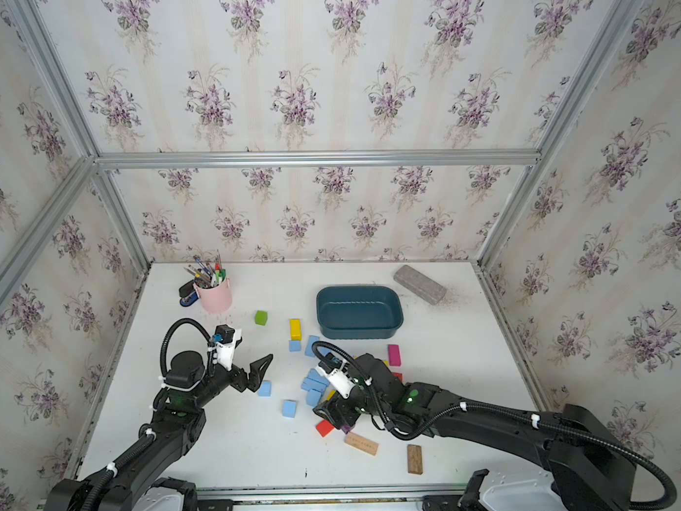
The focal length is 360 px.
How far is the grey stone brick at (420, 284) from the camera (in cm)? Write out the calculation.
Opposite edges: (397, 270), (443, 298)
Physical size ~ 16.5 cm
Size in the image = sqrt((443 - 397)**2 + (298 - 270)**2) = 54 px
Depth = focal length * physical size / size in the image = 360 * 16.5 / 54 = 110.0 cm
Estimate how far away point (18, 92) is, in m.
0.705
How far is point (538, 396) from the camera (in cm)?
95.5
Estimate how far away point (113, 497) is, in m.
0.423
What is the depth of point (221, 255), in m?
1.227
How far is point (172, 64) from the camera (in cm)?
82.1
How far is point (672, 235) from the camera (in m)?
0.665
